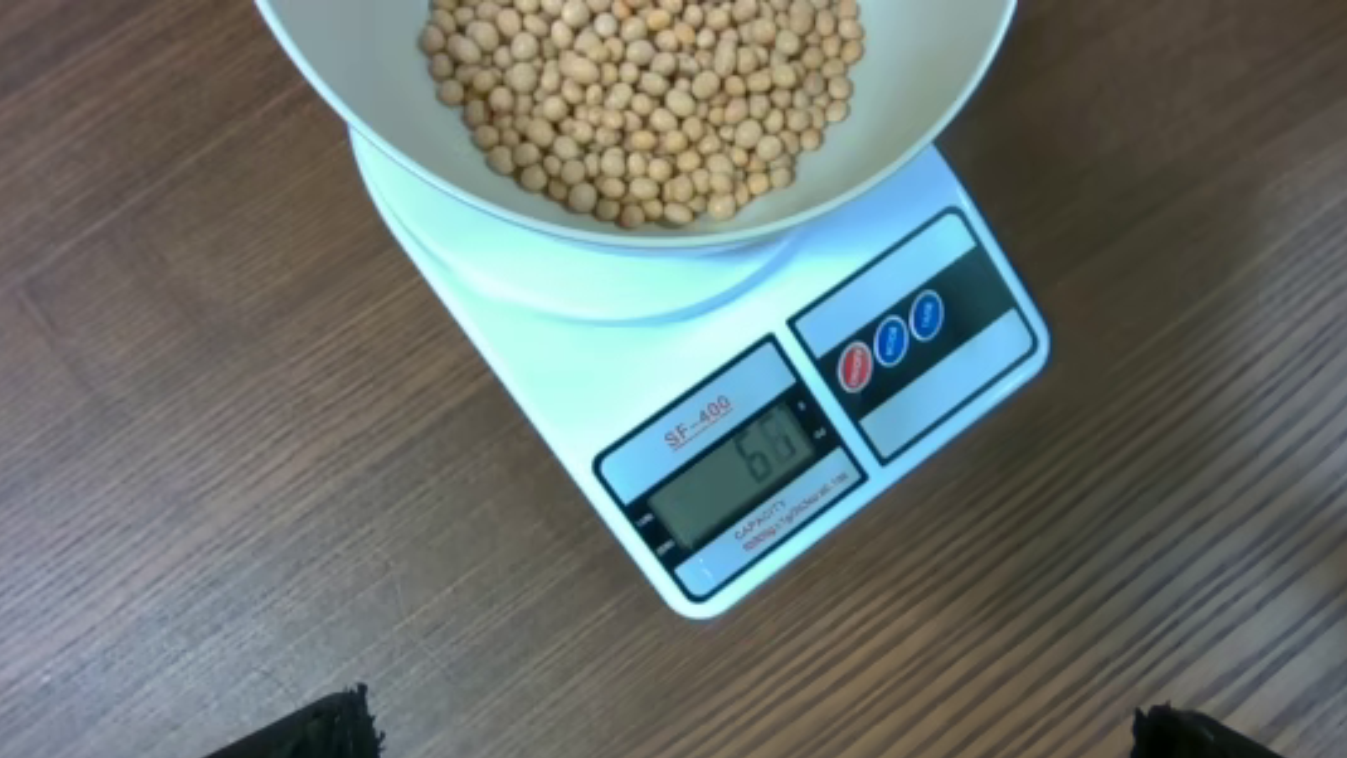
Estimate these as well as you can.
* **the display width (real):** 20 mm.
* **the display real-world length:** 51 mm.
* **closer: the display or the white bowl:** The white bowl.
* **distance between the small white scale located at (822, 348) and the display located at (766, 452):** 36 mm.
